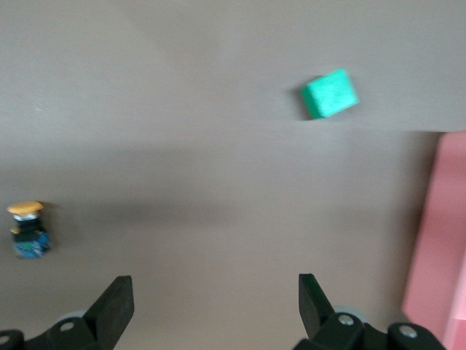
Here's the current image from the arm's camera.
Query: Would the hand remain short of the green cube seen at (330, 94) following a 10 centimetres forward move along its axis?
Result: yes
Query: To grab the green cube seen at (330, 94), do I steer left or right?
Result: Pretty sure it's right.
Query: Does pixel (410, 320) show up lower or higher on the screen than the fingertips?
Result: In the photo, pixel (410, 320) appears lower than the fingertips.
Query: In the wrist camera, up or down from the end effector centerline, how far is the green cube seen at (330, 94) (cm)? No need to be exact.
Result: Move 14 centimetres up.
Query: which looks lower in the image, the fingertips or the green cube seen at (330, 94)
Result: The fingertips are lower in the image.
